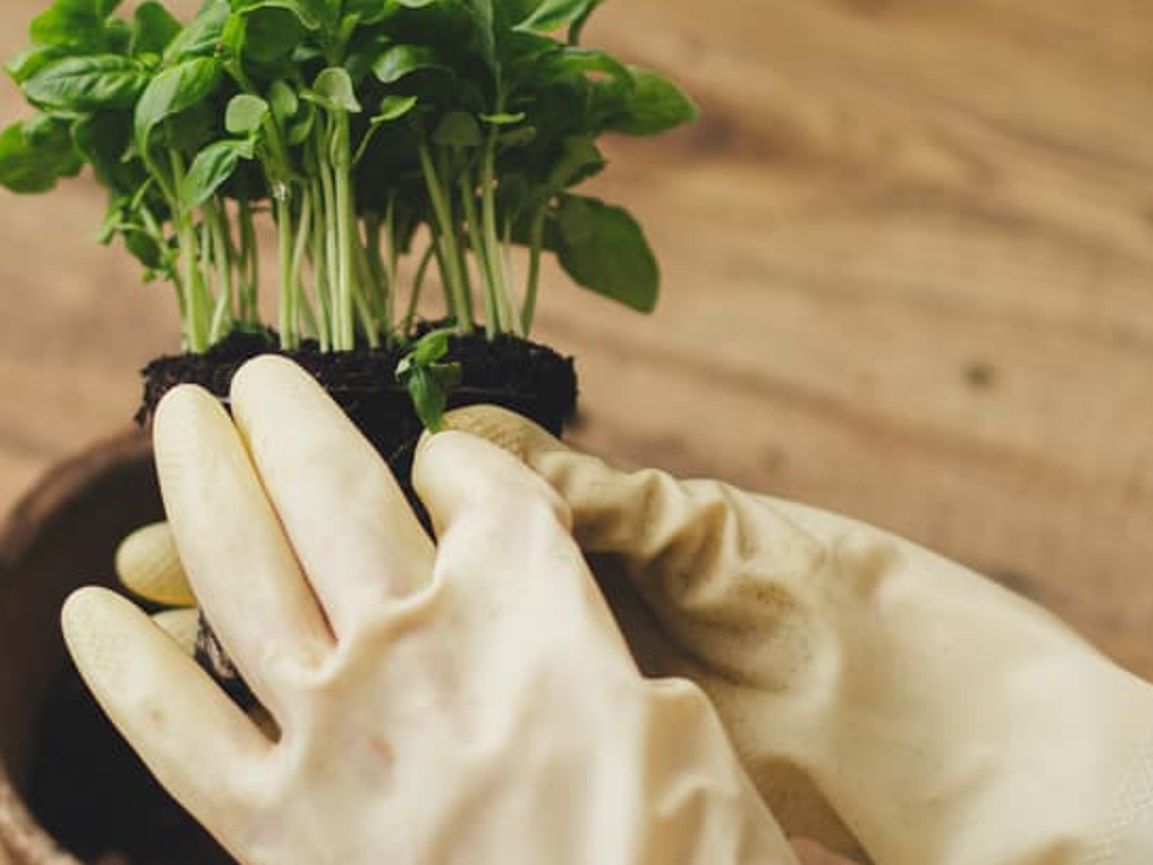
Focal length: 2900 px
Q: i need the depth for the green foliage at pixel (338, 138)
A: 63.5 centimetres
